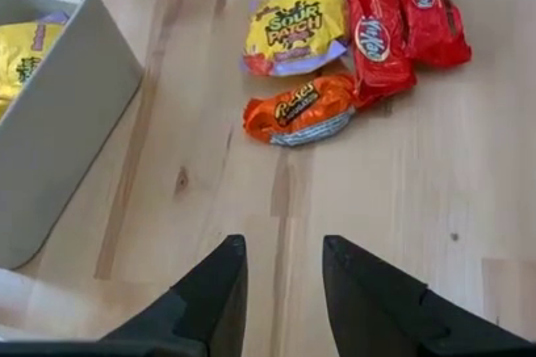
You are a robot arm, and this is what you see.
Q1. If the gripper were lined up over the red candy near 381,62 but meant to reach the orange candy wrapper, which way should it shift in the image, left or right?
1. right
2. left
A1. 2

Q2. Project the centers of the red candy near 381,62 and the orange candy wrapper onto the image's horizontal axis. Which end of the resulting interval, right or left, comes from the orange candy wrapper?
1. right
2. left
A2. 2

